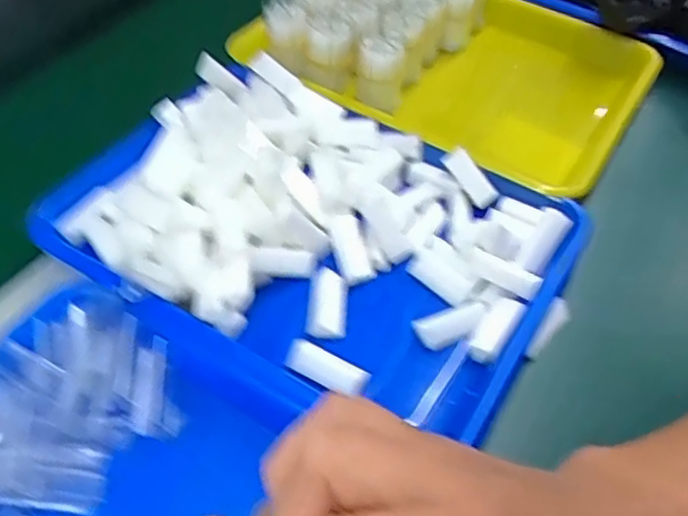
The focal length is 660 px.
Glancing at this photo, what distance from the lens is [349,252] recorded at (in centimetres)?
46.0

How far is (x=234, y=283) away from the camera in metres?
0.412

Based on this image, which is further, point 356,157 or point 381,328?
point 356,157

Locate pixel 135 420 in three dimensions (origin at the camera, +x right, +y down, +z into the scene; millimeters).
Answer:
(-118, 91, 371)

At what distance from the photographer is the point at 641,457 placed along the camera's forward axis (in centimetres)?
30.1

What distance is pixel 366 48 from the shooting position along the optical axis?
0.525 m

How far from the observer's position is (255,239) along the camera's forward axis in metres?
0.434

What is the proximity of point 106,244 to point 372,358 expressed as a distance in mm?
197

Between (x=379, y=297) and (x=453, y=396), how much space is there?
0.086 m

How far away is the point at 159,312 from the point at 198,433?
0.078 m

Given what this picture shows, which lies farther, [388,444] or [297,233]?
[297,233]

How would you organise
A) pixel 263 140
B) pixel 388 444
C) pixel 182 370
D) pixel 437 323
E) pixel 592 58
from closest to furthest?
pixel 388 444 → pixel 182 370 → pixel 437 323 → pixel 263 140 → pixel 592 58

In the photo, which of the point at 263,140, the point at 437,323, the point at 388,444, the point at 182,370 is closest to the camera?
the point at 388,444

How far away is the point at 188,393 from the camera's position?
0.385m

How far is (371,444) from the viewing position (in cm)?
23.9

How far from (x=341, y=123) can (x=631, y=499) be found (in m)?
0.346

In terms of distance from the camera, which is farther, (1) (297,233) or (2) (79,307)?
(1) (297,233)

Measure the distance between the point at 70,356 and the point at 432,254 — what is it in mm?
241

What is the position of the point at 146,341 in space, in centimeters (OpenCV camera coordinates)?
(-11.8, 5.0, 39.5)

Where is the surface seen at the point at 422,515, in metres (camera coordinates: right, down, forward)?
(0.026, 0.086, 0.219)

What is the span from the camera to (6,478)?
346 mm

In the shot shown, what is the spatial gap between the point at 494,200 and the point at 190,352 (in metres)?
0.249

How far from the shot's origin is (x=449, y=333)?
42.3 centimetres
